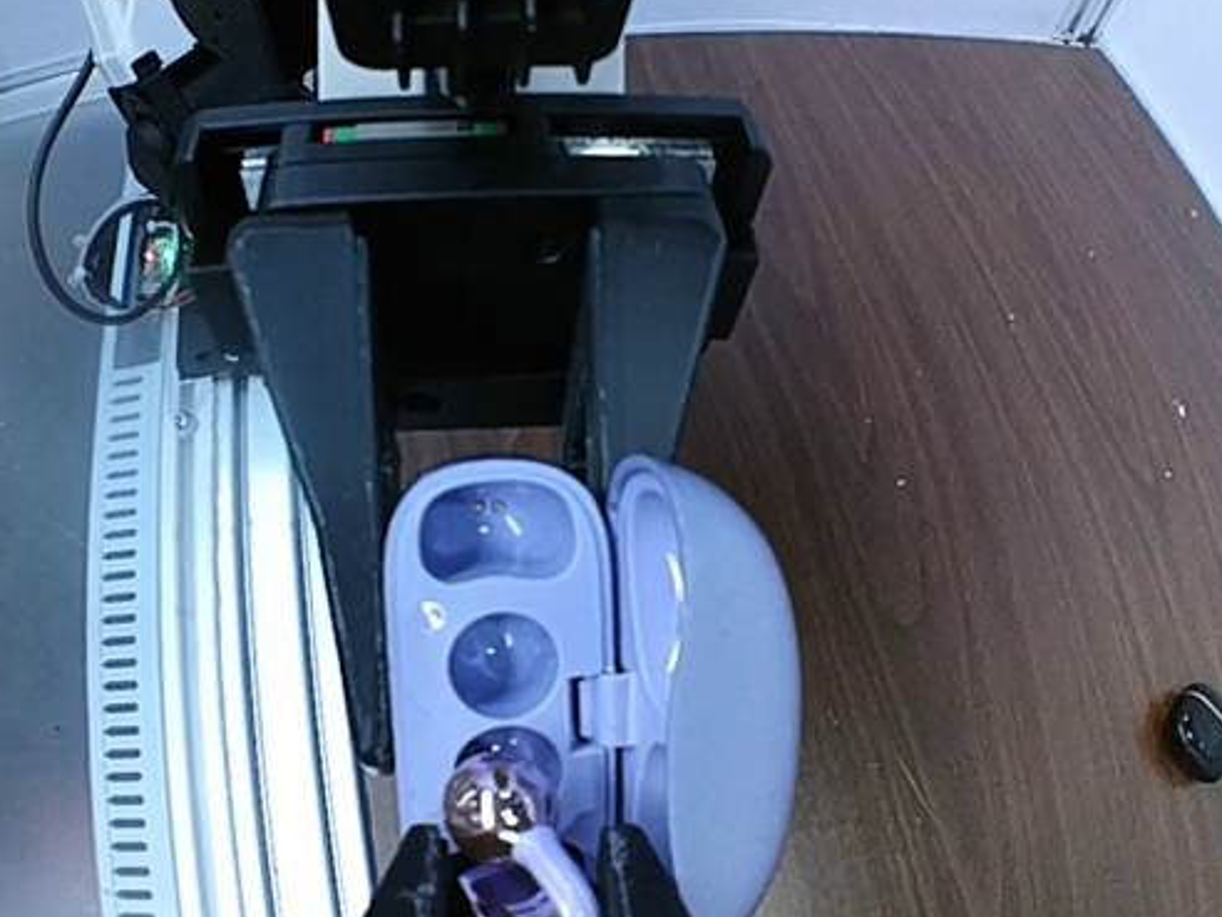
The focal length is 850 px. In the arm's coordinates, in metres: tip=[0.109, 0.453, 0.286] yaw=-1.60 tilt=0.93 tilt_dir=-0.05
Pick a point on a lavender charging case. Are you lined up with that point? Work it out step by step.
Lavender charging case: pixel (627, 634)
Going straight down, the gripper lands at: (522, 869)
Offset right in the picture ≈ 0.013 m
Offset up in the picture ≈ 0.027 m
Picture right, in the arm's axes = (cos(yaw), sin(yaw)) = (cos(-1.60), sin(-1.60)) = (-0.029, -1.000)
Picture up, in the arm's axes = (-sin(yaw), cos(yaw)) = (1.000, -0.029)
Move = offset right · picture right + offset up · picture up = 0.013 · (-0.029, -1.000) + 0.027 · (1.000, -0.029) = (0.027, -0.014) m
New position = tip + move = (0.109, 0.453) + (0.027, -0.014) = (0.136, 0.439) m
Length of the move = √(0.027² + (-0.014)²) = 0.030 m
Lined up (within 0.02 m)? 0.030 ≥ 0.02, so no
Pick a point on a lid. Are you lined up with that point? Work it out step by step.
Lid: pixel (709, 652)
Going straight down, the gripper lands at: (522, 869)
Offset right in the picture ≈ 0.019 m
Offset up in the picture ≈ 0.022 m
Picture right, in the arm's axes = (cos(yaw), sin(yaw)) = (cos(-1.60), sin(-1.60)) = (-0.029, -1.000)
Picture up, in the arm's axes = (-sin(yaw), cos(yaw)) = (1.000, -0.029)
Move = offset right · picture right + offset up · picture up = 0.019 · (-0.029, -1.000) + 0.022 · (1.000, -0.029) = (0.021, -0.020) m
New position = tip + move = (0.109, 0.453) + (0.021, -0.020) = (0.130, 0.433) m
Length of the move = √(0.021² + (-0.020)²) = 0.029 m
Lined up (within 0.02 m)? 0.029 ≥ 0.02, so no
